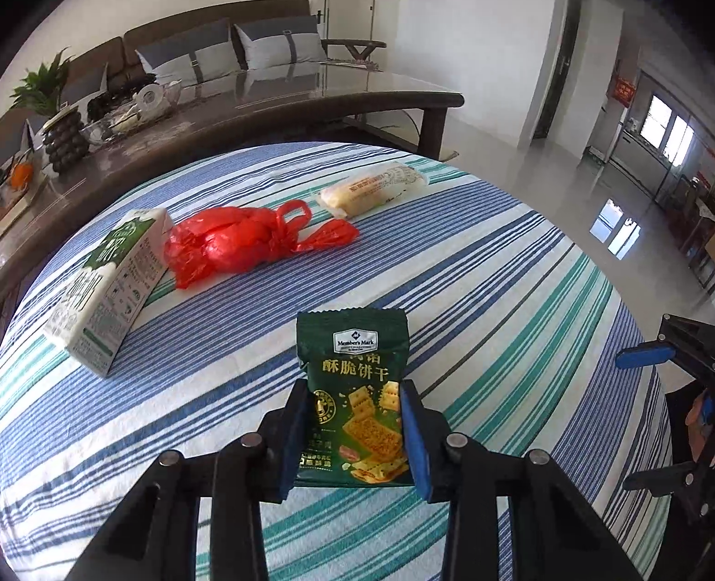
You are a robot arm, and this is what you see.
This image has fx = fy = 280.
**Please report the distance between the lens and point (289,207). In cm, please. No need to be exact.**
17

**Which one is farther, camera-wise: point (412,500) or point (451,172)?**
point (451,172)

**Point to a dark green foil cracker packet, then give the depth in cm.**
(355,398), 11 centimeters

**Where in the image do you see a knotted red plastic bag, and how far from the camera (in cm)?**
(248,239), 15 centimeters

